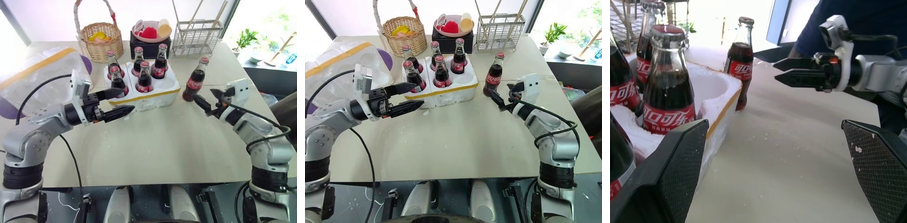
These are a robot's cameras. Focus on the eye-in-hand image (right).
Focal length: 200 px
Of the spot at pixel (x=883, y=179) and the bottle seen at (x=669, y=90), the one sitting further away is the bottle seen at (x=669, y=90).
In camera coordinates, the spot at pixel (x=627, y=138) has a depth of 13.4 centimeters.
Straight-line distance, the spot at pixel (x=779, y=222) to the bottle seen at (x=669, y=90): 19.9 centimeters.
The distance from the camera to the spot at pixel (x=670, y=8) is 52.8 centimeters.
Measured from the camera, the farther of the spot at pixel (x=866, y=163) and the spot at pixel (x=899, y=90) is the spot at pixel (x=899, y=90).
The z-distance from the camera to the spot at pixel (x=877, y=156) is 7.3 centimeters.
Judging by eye, the spot at pixel (x=779, y=222) is 24.0 centimeters from the camera.
The actual distance between the spot at pixel (x=877, y=156) and the spot at pixel (x=670, y=8) is close to 61.5 centimeters.
